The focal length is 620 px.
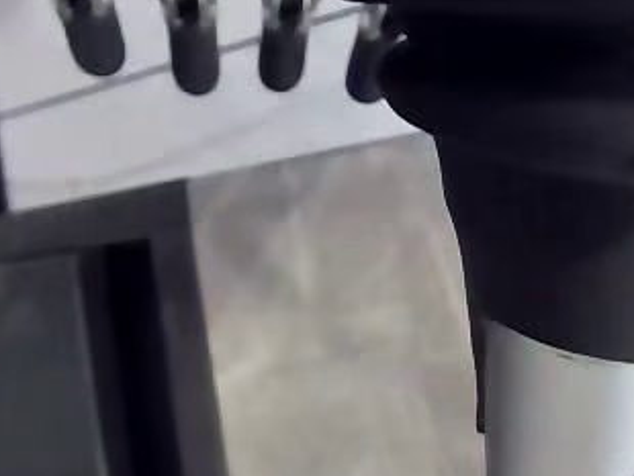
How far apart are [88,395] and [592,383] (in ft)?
0.575

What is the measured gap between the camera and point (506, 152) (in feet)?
0.214

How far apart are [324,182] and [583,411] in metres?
0.101

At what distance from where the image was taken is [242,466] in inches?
7.35

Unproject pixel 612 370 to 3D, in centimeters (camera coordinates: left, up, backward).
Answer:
(-3.1, -1.4, -7.2)

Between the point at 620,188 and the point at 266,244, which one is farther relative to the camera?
the point at 266,244

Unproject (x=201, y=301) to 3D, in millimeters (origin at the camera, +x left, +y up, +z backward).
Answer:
(35, -19, -184)

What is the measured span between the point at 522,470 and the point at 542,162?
0.042m

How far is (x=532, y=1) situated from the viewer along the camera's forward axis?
58 mm

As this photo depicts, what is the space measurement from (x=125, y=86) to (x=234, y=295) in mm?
638

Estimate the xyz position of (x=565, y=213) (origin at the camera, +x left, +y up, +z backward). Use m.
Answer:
(-0.025, 0.003, -0.065)

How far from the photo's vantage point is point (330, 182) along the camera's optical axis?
0.543 feet

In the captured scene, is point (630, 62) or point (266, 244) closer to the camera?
point (630, 62)

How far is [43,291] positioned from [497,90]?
0.607ft

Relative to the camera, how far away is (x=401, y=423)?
0.168m

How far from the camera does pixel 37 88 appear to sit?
31.70 inches

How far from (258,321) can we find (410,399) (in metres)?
0.046

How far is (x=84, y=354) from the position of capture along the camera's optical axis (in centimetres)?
20.5

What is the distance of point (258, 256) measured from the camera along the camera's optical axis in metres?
0.175

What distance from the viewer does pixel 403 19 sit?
0.232 feet
